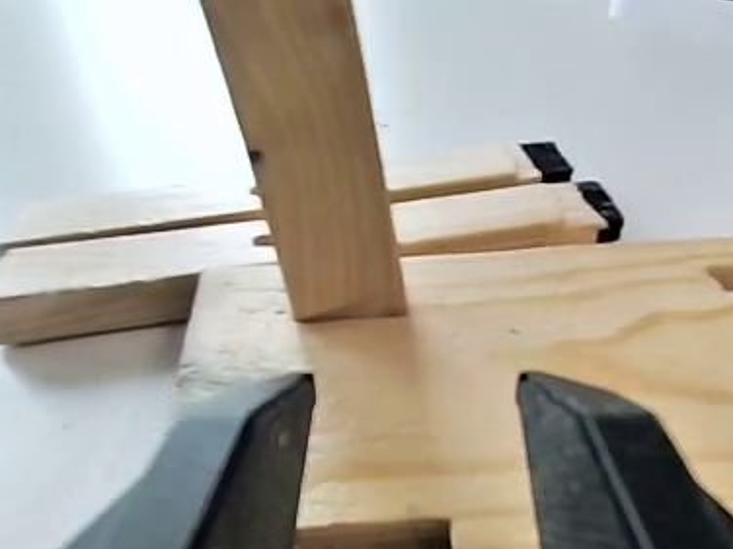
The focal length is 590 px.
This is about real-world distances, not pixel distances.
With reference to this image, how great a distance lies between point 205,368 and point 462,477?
0.264 feet

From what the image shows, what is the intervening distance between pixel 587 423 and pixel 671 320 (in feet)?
0.387

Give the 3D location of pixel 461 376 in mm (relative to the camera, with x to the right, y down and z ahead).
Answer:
(26, 28, 157)

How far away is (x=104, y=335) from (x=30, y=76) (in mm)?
316

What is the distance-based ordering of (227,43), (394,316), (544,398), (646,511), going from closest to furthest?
(646,511)
(544,398)
(227,43)
(394,316)

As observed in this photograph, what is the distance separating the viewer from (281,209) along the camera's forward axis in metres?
0.166

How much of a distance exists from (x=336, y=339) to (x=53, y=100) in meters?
0.341

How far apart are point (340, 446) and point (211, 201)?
6.06 inches

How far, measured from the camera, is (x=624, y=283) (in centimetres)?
18.6

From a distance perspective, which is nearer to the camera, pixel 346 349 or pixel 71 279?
pixel 346 349

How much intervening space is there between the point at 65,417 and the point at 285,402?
0.138 metres

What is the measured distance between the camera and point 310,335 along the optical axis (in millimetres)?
176

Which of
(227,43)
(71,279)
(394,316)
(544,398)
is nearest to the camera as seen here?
(544,398)

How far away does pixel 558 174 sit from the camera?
0.266 metres

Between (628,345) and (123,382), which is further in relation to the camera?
(123,382)

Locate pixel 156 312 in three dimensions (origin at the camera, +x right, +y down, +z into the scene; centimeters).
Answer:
(-7.7, 1.5, 22.3)

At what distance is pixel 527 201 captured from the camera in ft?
0.795

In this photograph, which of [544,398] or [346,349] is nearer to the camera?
[544,398]

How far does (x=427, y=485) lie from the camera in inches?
5.03

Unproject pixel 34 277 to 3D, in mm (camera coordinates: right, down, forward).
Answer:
(-119, 2, 224)

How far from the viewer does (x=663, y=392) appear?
0.475 ft

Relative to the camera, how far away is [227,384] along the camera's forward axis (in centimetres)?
16.1

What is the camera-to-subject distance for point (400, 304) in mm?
179
